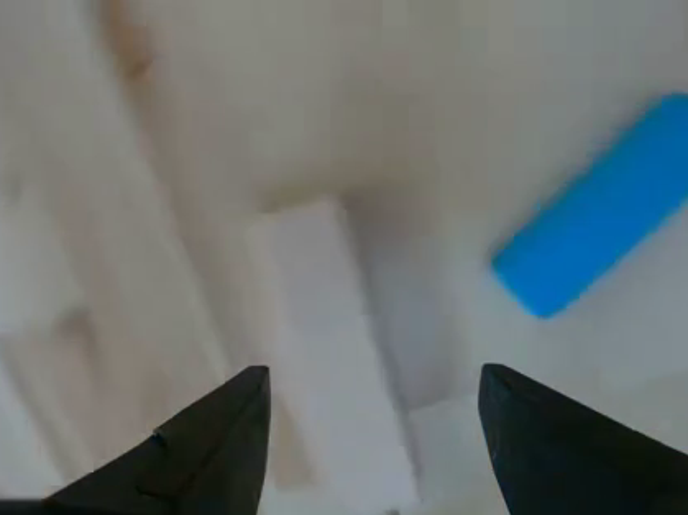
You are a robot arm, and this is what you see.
### If the blue bar near (618,202) were pushed a little toward the right edge of the frame, would it get farther from the centre?
yes

### To put a marker next to the tan bar near (322,351) on the side farthest from the blue bar near (618,202), should it go on the right or left of the tan bar near (322,351) in the photo?
left

